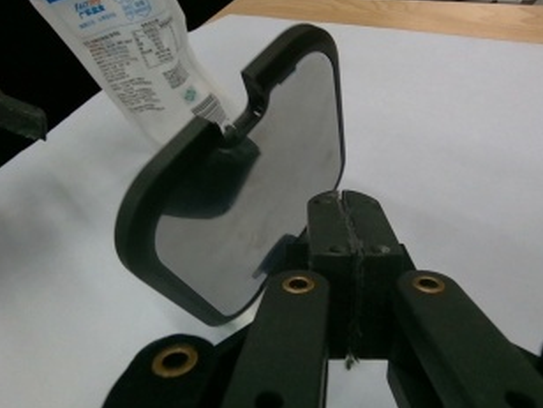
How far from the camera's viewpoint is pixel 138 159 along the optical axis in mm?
392

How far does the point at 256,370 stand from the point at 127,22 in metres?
0.29

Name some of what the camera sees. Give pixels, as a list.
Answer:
- black lid (237, 168)

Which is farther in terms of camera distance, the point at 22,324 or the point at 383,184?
the point at 22,324

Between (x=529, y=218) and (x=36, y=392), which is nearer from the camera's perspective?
(x=529, y=218)

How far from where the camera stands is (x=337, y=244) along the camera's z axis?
0.09 meters

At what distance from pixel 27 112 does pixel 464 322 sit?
348mm

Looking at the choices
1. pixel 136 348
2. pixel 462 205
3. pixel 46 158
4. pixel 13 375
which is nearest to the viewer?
pixel 462 205

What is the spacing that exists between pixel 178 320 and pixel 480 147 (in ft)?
0.74

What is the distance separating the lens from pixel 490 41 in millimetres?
301

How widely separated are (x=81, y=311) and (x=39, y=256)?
0.314ft

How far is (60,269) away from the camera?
332mm

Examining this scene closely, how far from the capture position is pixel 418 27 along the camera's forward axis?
38.7 centimetres

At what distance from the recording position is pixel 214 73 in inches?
17.72

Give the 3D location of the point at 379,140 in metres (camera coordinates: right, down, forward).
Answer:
(0.081, -0.048, 0.280)

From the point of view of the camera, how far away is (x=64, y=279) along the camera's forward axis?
1.058 ft

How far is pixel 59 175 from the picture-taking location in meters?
0.43

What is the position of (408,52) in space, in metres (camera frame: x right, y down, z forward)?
(0.124, -0.138, 0.335)
